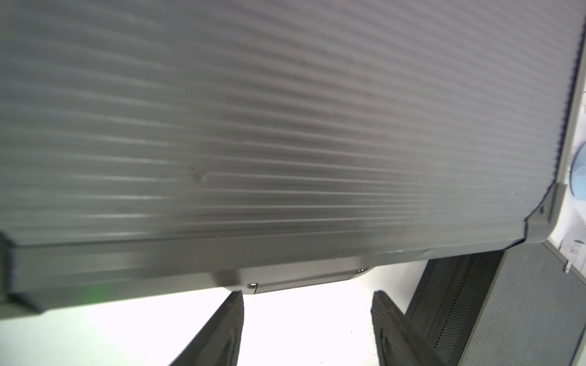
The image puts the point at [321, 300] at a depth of 21 cm.
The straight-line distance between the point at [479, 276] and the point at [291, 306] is 19 cm.
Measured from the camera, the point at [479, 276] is 20 cm away.
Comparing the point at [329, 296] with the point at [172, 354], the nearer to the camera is the point at [172, 354].
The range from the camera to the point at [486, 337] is 21 cm.
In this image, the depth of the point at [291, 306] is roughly 19 cm.
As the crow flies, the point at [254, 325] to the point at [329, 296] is 8 cm.
